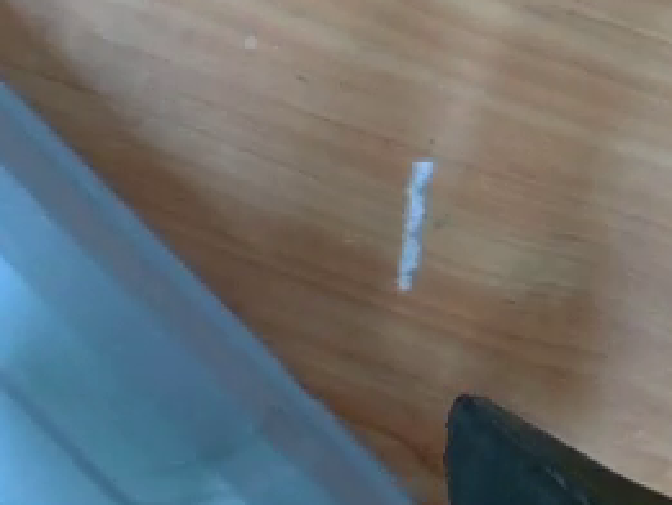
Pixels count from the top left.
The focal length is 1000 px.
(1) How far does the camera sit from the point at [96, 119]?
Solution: 20.2 cm
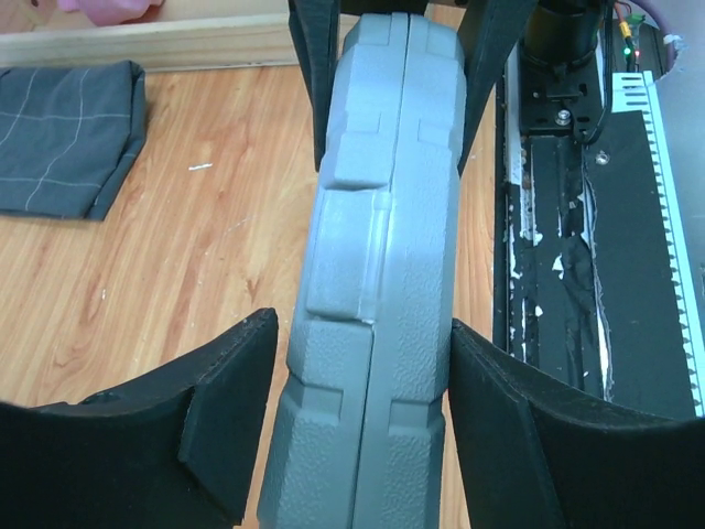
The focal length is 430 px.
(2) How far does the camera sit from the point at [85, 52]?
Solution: 50.2 cm
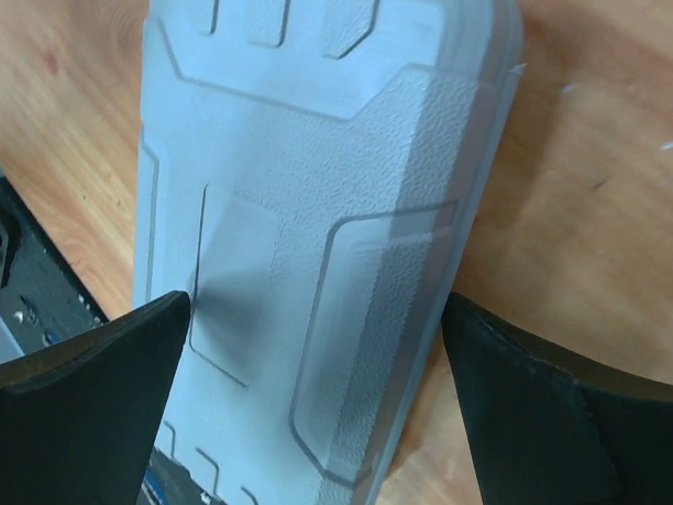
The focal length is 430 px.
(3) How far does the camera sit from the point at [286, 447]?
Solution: 14.0 cm
